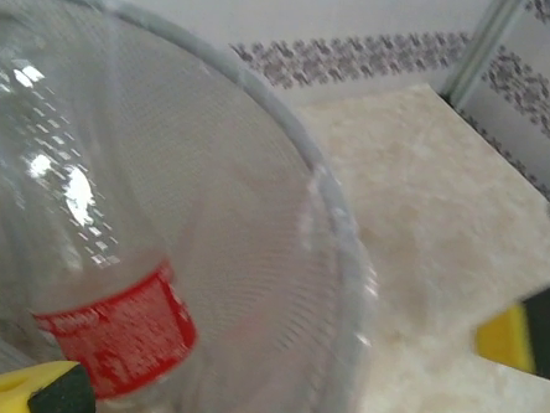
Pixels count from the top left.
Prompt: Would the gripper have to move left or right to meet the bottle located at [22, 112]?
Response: left

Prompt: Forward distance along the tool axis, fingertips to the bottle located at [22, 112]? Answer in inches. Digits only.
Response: 5.9

